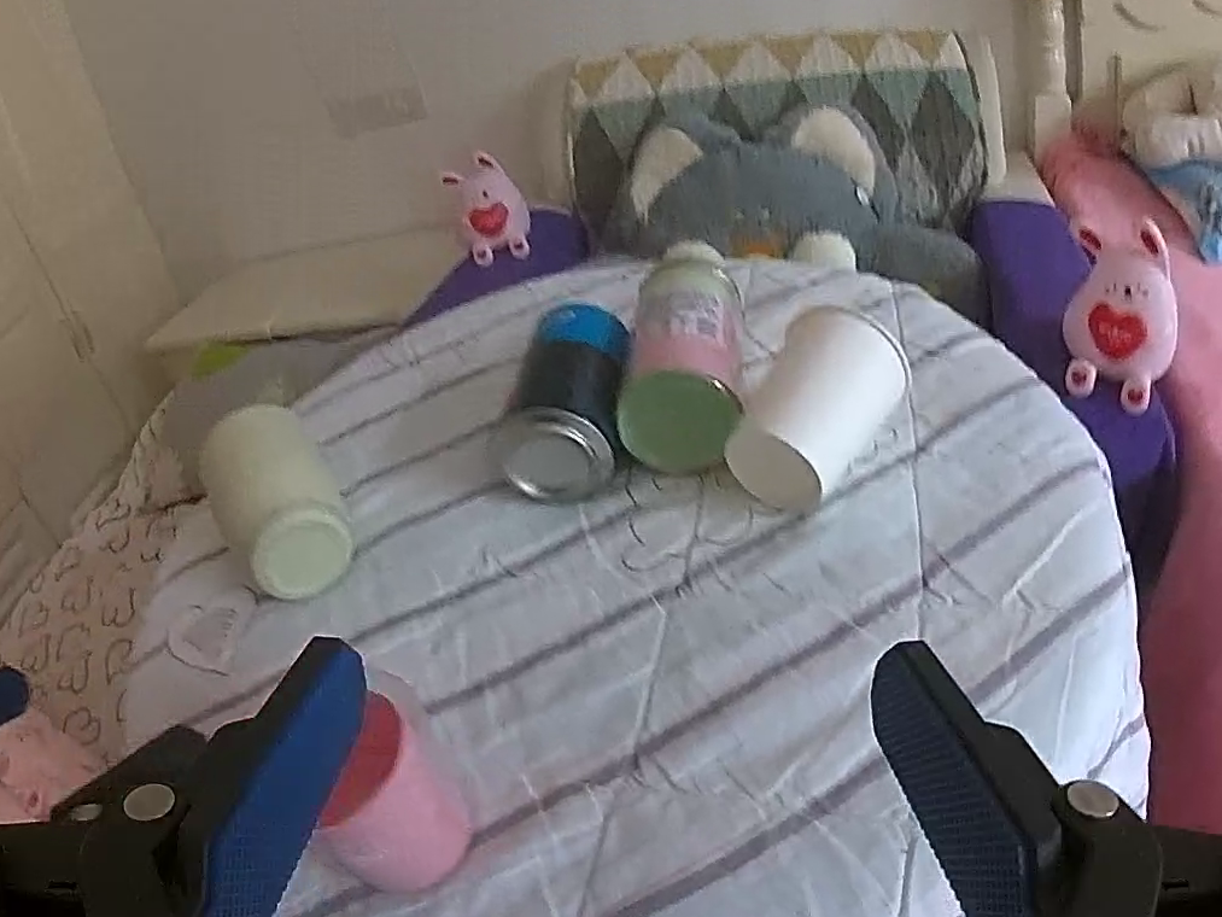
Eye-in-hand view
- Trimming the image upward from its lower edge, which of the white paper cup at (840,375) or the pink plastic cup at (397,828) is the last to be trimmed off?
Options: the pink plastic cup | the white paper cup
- the white paper cup
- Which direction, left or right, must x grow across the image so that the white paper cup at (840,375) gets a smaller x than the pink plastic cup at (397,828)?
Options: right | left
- left
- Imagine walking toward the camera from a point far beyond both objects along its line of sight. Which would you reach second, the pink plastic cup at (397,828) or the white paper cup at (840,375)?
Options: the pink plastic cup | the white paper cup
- the pink plastic cup
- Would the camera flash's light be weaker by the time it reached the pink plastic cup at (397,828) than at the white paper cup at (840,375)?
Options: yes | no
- no
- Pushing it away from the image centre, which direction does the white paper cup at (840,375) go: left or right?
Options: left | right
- right
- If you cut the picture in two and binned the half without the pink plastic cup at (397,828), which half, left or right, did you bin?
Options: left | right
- right
